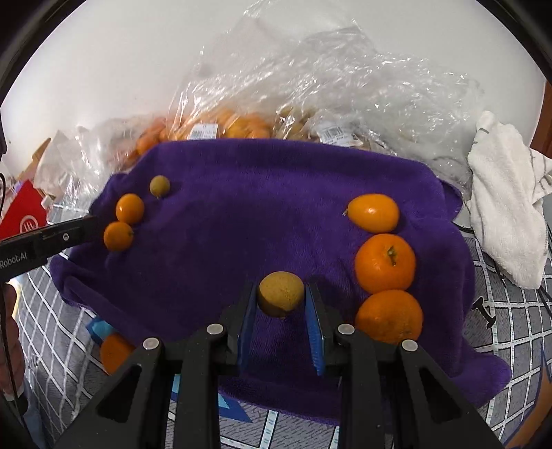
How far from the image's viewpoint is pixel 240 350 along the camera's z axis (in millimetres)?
71

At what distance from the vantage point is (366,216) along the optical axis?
15.1 centimetres

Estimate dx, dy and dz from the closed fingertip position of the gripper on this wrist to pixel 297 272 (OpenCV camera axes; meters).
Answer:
(0.011, -0.010, 0.021)

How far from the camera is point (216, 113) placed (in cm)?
26.1

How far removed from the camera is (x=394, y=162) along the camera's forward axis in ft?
0.567

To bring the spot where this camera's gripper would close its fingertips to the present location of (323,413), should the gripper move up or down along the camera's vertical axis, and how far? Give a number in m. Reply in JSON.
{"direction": "down", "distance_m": 0.065}

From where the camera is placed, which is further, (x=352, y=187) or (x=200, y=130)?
(x=200, y=130)

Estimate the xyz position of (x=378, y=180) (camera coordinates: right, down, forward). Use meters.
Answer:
(0.094, -0.053, 0.183)

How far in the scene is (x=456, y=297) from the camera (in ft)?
0.309

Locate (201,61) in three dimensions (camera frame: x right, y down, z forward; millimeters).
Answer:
(-116, -254, 218)

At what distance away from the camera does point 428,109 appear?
19.2 centimetres

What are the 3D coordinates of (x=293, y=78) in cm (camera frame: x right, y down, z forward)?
(1.8, -21.2, 23.0)

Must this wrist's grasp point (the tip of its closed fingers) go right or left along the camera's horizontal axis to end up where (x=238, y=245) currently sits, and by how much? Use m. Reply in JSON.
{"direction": "left", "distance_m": 0.034}

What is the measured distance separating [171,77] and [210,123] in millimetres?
175

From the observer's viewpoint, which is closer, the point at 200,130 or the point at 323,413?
the point at 323,413

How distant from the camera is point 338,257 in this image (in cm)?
15.3

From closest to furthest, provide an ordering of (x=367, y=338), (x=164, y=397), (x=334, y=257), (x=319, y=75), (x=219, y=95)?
(x=164, y=397) → (x=367, y=338) → (x=334, y=257) → (x=319, y=75) → (x=219, y=95)

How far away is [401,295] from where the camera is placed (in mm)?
99

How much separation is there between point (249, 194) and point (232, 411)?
0.184 meters

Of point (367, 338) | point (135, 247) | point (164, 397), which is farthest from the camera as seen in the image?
point (135, 247)

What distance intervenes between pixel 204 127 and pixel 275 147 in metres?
0.127

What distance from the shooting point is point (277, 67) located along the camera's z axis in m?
0.225

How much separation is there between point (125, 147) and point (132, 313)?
10.15 inches

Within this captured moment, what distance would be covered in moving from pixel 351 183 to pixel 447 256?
4.43 inches

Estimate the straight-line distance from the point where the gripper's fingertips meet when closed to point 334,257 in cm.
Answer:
5.1

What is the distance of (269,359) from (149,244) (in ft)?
0.489

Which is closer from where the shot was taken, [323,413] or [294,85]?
[323,413]
